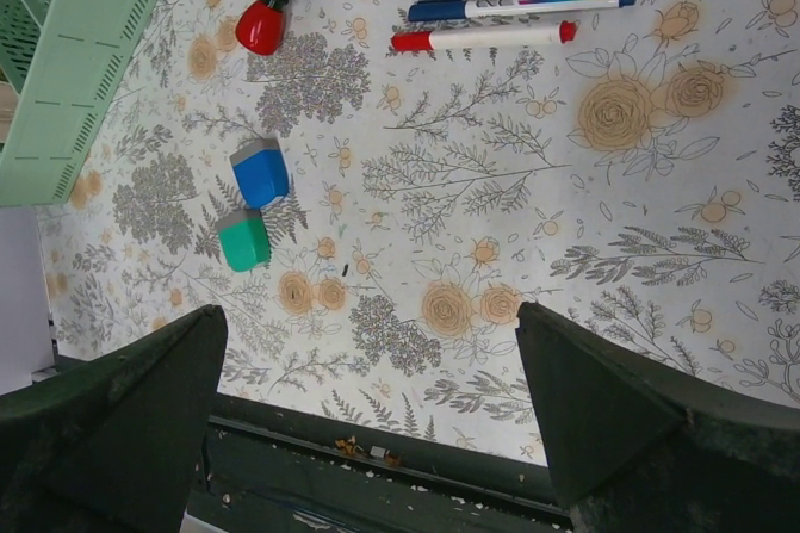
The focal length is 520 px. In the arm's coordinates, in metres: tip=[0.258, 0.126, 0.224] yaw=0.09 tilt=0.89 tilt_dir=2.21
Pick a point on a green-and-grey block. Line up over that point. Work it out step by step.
Green-and-grey block: pixel (243, 237)
Where the gripper would land: (562, 237)
Offset right in the picture ≈ -0.266 m
Offset up in the picture ≈ -0.014 m
Picture right, in the arm's axes = (cos(yaw), sin(yaw)) = (cos(0.09), sin(0.09)) = (0.996, 0.090)
Picture up, in the arm's axes = (-sin(yaw), cos(yaw)) = (-0.090, 0.996)
Move = offset right · picture right + offset up · picture up = -0.266 · (0.996, 0.090) + (-0.014) · (-0.090, 0.996) = (-0.264, -0.038) m
New position = tip + move = (0.258, 0.126) + (-0.264, -0.038) = (-0.006, 0.088) m
Length of the move = √((-0.264)² + (-0.038)²) = 0.267 m
Lined up already (within 0.02 m)? 0.267 ≥ 0.02, so no
